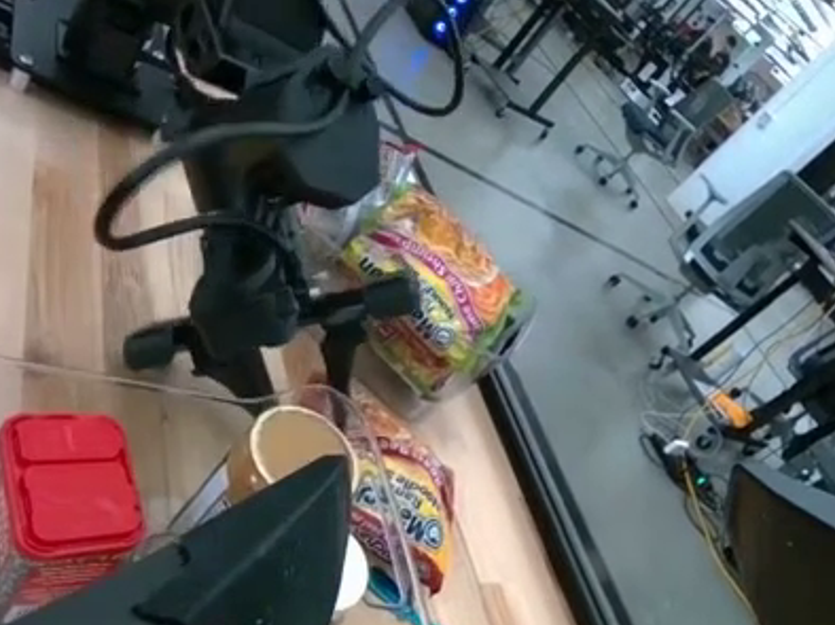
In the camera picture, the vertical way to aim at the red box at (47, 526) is down.
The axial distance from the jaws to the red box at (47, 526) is 5.0 in.
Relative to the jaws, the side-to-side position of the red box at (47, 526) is 6.9 in left.
